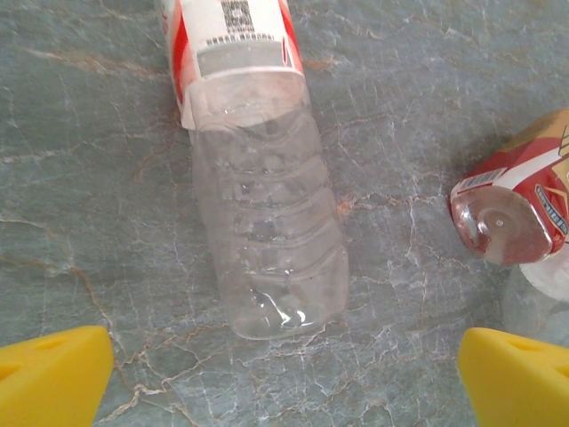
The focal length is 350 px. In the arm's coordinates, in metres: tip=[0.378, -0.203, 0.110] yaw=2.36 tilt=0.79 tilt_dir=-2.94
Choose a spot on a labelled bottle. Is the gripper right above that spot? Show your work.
Labelled bottle: pixel (260, 173)
Spot straight below the gripper: (195, 313)
Gap right in the image ≈ 0.009 m
Gap up in the image ≈ 0.059 m
Image right, in the arm's axes = (cos(yaw), sin(yaw)) = (cos(2.36), sin(2.36)) = (-0.710, 0.704)
Image up, in the arm's axes = (-sin(yaw), cos(yaw)) = (-0.704, -0.710)
Move = gap right × image right + gap up × image up = 0.009 × (-0.710, 0.704) + 0.059 × (-0.704, -0.710) = (-0.048, -0.036) m
Goal = tip + move = (0.378, -0.203) + (-0.048, -0.036) = (0.330, -0.239) m
Length of the move = √((-0.048)² + (-0.036)²) = 0.060 m
Lined up (within 0.02 m)? 0.060 ≥ 0.02, so no
